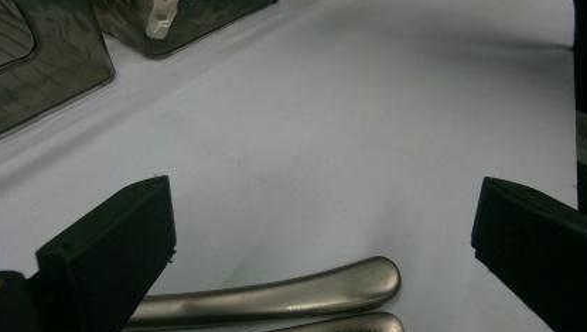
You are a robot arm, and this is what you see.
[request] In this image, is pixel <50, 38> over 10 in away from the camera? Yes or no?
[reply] No.
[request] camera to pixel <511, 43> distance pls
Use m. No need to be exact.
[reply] Roughly 0.30 m.
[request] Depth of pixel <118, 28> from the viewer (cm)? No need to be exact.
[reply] Roughly 21 cm.
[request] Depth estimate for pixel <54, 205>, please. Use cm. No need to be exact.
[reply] Roughly 13 cm.
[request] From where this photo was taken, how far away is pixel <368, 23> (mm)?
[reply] Roughly 284 mm.
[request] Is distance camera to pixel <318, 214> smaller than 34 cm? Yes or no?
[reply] Yes.
